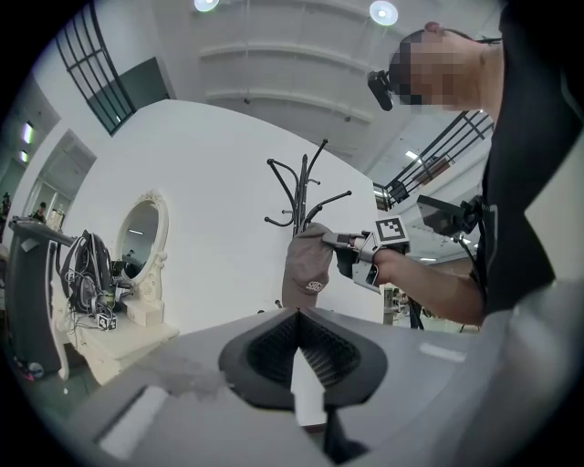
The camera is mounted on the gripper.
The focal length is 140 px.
### Point to a stand. Not visible? Then just say "N/A".
(298, 196)

### Tell me: the cap or the surface at (298, 318), which is nearer the camera? Not visible? Then just say "N/A".
the surface at (298, 318)

### In this picture, how far from the camera is the surface at (380, 297)?
78.6 cm

### Is the surface at (337, 190) nearer the camera than the surface at (342, 149), or is it the reverse?
the surface at (337, 190)

